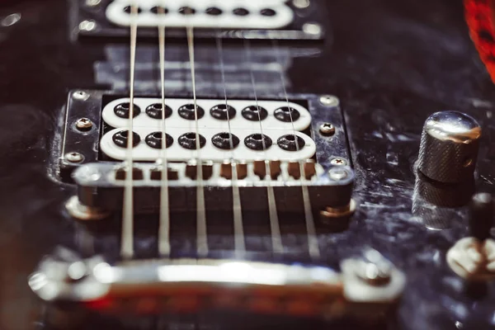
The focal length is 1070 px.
Input: Test: the chrome control knob at <449, 147> width greater than 4.1 cm?
Output: No.
Input: I'm curious how long the chrome bridge at <220, 285> is. (in centimeters) Number only.
Output: 9
Input: Of the white pickup coil at <210, 130> and the chrome bridge at <220, 285>, which lies nearer to the camera?
Output: chrome bridge
Input: Can you estimate how long the white pickup coil at <210, 130> is (centimeters)? Number only.
Output: 6
Input: distance camera the chrome control knob at <449, 147>
(in centimeters) Number only.
Output: 31
